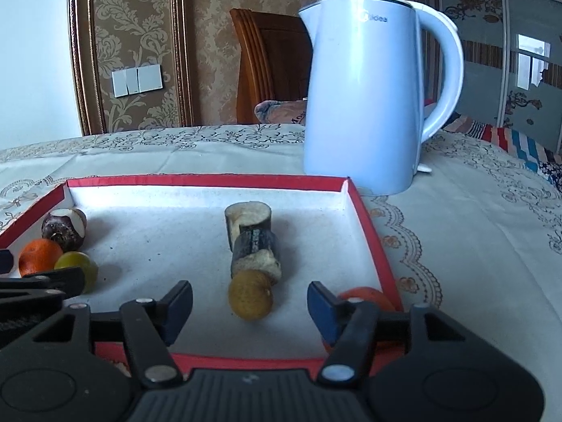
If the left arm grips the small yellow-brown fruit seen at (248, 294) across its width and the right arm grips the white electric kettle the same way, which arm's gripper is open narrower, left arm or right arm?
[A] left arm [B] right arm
[A]
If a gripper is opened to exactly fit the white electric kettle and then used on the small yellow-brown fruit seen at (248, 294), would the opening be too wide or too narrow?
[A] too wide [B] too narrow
[A]
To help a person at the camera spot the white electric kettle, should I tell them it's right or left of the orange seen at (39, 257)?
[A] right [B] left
[A]
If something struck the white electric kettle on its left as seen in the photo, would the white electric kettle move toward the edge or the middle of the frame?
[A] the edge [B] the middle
[A]
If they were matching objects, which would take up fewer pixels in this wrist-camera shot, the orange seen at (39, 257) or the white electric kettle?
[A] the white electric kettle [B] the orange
[A]
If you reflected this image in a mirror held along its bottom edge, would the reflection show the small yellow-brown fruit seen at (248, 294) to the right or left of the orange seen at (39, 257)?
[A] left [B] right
[B]
